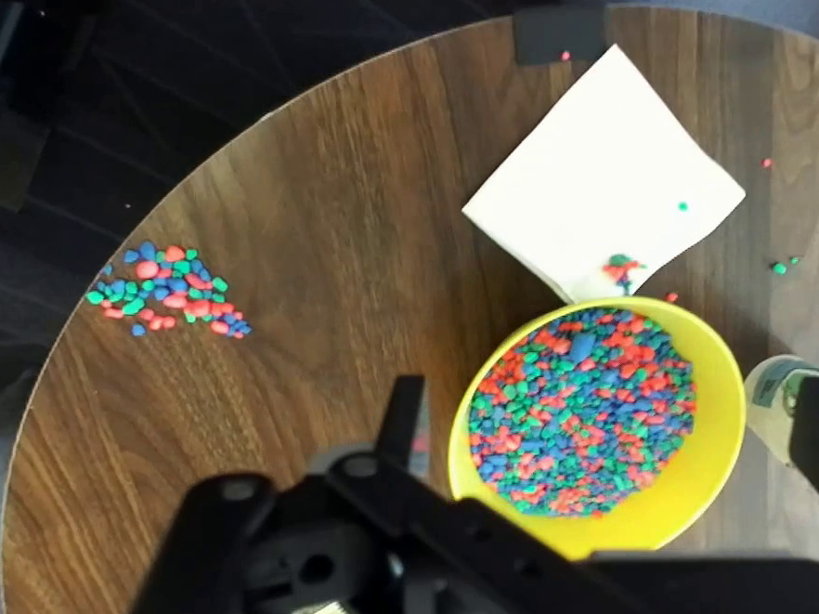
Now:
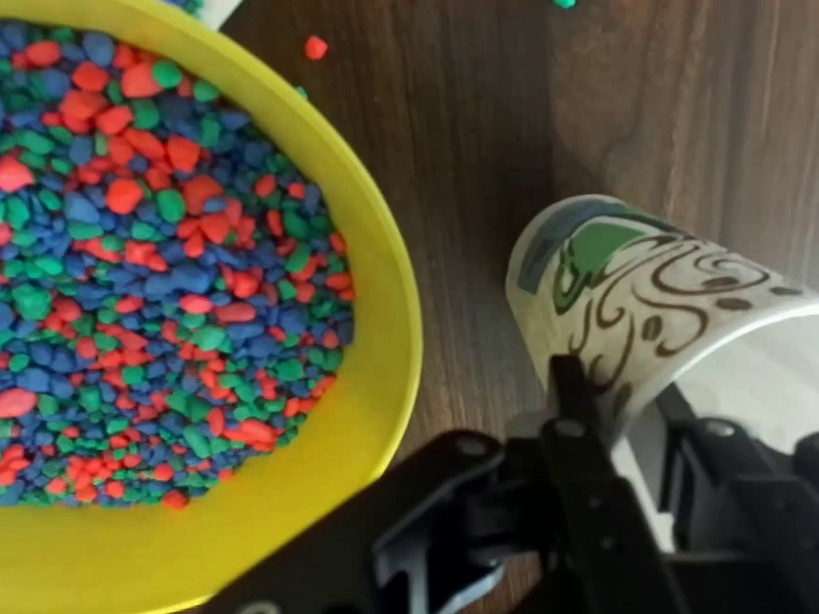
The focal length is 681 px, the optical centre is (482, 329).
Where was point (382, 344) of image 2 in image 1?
[715, 433]
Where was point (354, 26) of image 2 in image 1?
[688, 287]
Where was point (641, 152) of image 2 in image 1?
[811, 334]
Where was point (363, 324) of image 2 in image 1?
[701, 424]
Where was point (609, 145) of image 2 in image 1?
[795, 331]
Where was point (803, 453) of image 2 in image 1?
on the gripper
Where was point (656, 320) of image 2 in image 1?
out of view
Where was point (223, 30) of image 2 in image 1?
[636, 293]
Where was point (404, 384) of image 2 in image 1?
[731, 452]
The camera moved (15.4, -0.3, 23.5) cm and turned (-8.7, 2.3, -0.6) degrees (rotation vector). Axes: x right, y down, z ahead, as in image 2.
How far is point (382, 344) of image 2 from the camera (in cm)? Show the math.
Same point in image 1: (715, 433)
Lens distortion: small
Corrected for the turn = (715, 433) rotated by (8.7, -2.3, 0.6) degrees = (682, 330)
Disparity in x = 682 - 382 = 300 px
Pixels from centre = 682 - 482 = 200 px
Depth = (focal length * move right - pixels from centre * move ahead) / disparity = (681 * 15.4 - 200 * 23.5) / 300 = (10487.4 - 4700) / 300 = 5787.4 / 300 = 19.3 cm
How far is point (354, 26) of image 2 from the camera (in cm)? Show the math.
Same point in image 1: (688, 287)
Lens distortion: small
Corrected for the turn = (688, 287) rotated by (8.7, -2.3, 0.6) degrees = (663, 185)
Disparity in x = 663 - 354 = 309 px
Pixels from centre = 663 - 482 = 181 px
Depth = (focal length * move right - pixels from centre * move ahead) / disparity = (681 * 15.4 - 181 * 23.5) / 309 = (10487.4 - 4253.5) / 309 = 6233.9 / 309 = 20.2 cm
